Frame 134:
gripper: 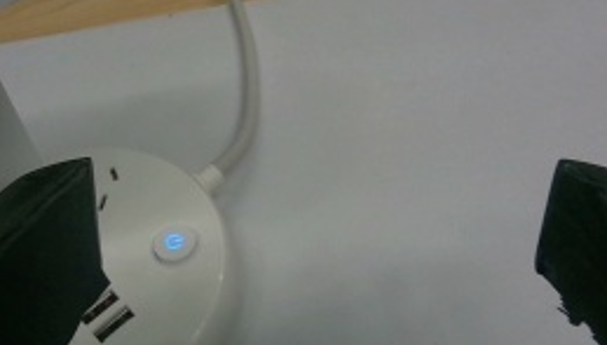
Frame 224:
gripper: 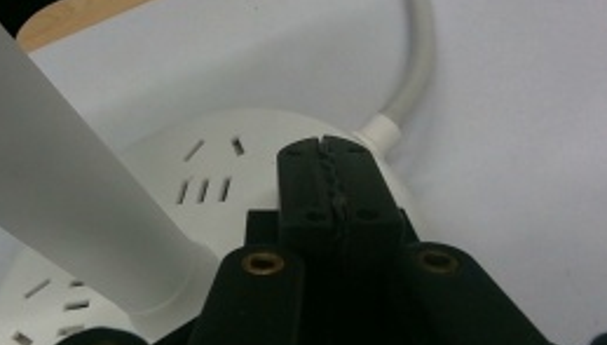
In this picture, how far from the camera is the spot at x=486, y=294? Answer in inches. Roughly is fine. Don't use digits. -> three inches
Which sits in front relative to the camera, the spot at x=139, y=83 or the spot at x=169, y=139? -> the spot at x=169, y=139
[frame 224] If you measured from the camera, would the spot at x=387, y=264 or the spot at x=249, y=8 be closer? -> the spot at x=387, y=264
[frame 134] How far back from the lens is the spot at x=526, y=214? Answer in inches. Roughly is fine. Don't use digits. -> nine inches
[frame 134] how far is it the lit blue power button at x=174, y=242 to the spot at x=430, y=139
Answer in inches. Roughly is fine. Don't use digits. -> six inches
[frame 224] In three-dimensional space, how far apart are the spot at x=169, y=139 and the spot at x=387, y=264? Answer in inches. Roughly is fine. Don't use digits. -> four inches
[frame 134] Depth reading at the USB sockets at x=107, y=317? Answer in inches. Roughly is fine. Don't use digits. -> six inches
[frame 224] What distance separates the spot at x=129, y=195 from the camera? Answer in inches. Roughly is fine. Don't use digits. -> four inches
